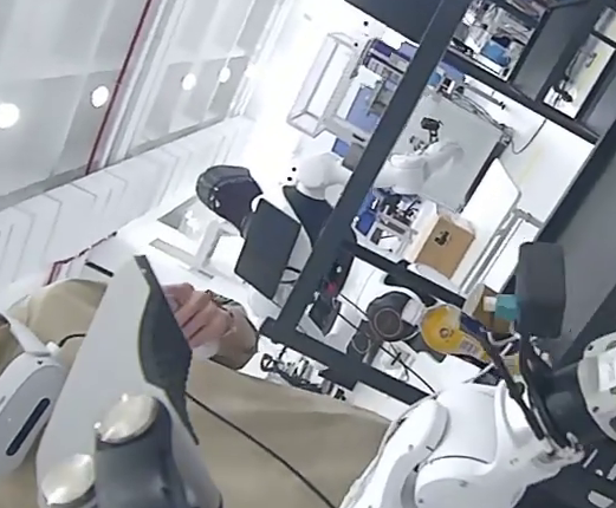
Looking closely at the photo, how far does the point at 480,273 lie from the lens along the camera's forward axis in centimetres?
177.7

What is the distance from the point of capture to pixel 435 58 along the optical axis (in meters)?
0.583

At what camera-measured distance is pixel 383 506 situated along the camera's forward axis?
456 mm

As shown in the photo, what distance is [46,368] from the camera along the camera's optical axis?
836 mm

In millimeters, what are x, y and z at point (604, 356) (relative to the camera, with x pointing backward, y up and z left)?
(-381, -80, -207)

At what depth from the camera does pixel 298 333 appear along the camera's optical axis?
74.3cm

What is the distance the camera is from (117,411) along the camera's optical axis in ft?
0.294

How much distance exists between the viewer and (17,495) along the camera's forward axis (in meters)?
0.823

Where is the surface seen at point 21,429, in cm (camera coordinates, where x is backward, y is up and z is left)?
(-83.0, -21.8, 34.3)

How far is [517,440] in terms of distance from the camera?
1.330 feet

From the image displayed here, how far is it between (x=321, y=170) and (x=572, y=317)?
1039 millimetres

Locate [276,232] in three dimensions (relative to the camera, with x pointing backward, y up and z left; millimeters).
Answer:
(-1577, 40, 83)

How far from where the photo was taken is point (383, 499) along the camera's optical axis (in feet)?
1.501
